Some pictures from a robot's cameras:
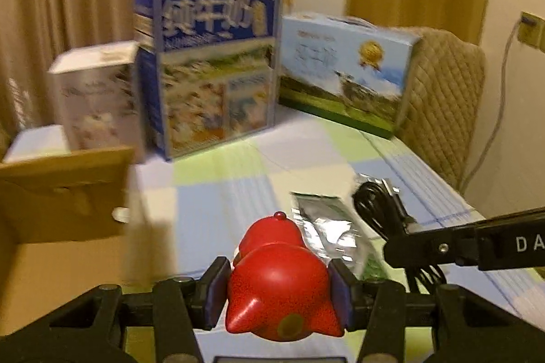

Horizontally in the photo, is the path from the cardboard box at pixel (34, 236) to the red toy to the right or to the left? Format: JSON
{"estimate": "right"}
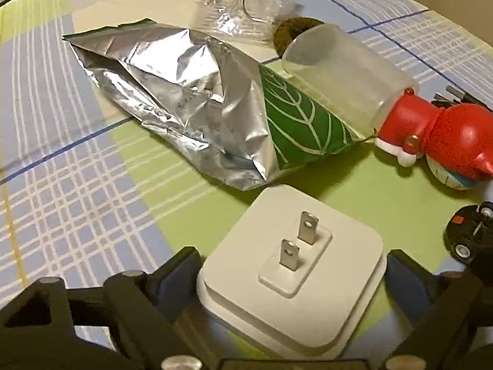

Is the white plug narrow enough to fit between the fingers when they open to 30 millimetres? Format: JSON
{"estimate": false}
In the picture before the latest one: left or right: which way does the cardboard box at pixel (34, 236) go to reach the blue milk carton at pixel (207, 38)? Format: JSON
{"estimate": "right"}
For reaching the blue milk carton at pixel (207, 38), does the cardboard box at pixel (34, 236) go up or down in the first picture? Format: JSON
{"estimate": "up"}
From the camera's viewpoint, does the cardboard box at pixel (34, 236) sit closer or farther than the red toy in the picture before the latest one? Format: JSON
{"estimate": "farther"}
